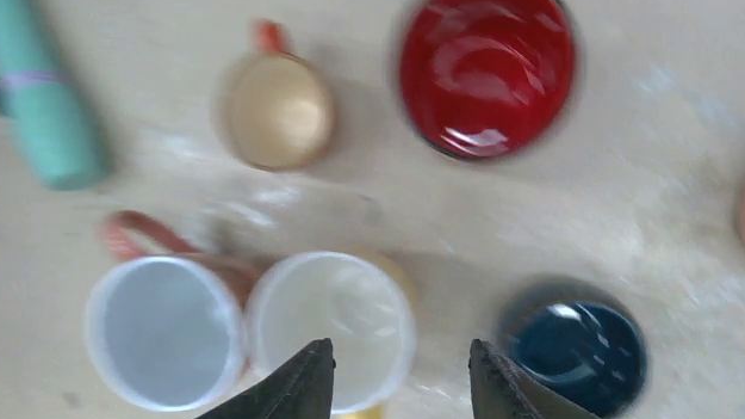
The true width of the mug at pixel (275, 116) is 6.3 cm.
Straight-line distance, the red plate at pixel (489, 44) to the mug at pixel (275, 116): 13.1 cm.
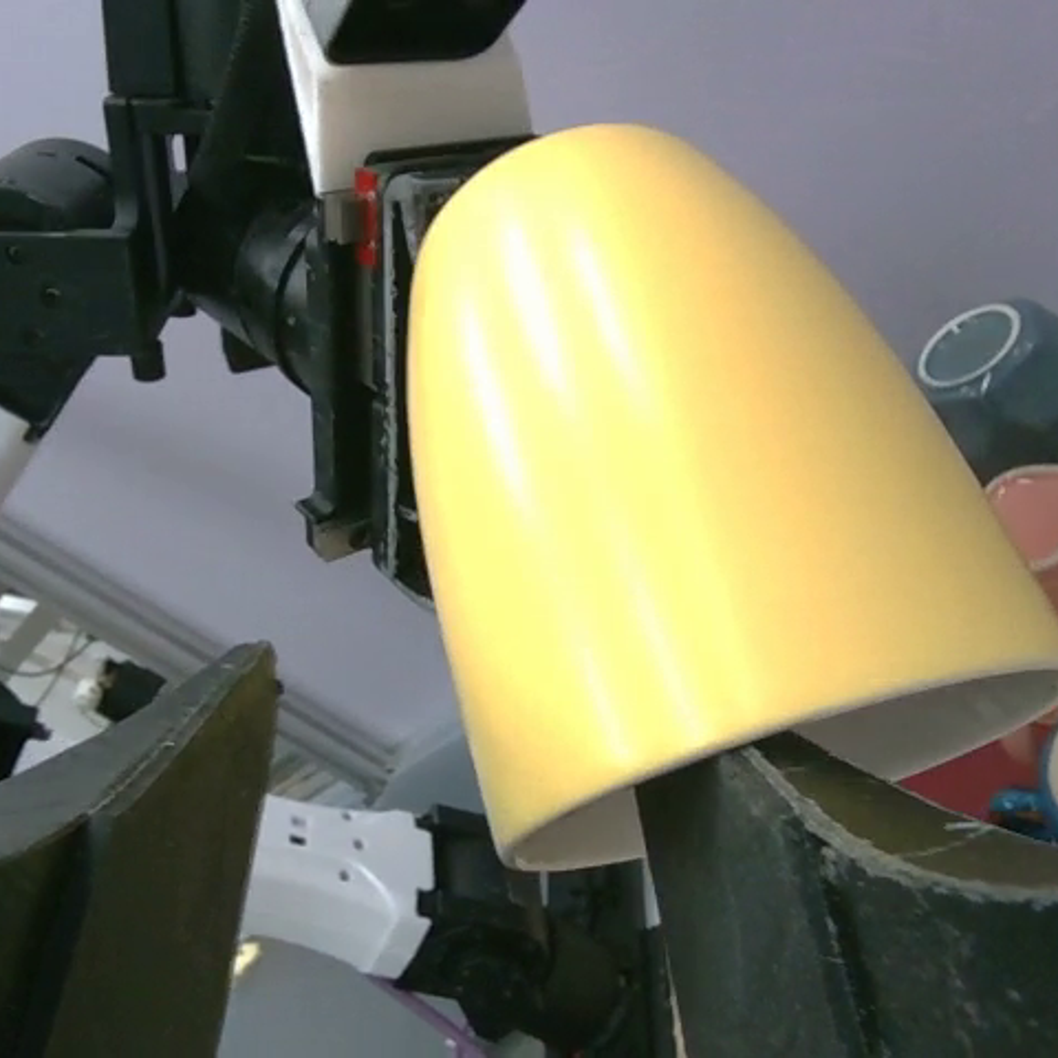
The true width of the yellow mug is 6.9 cm.
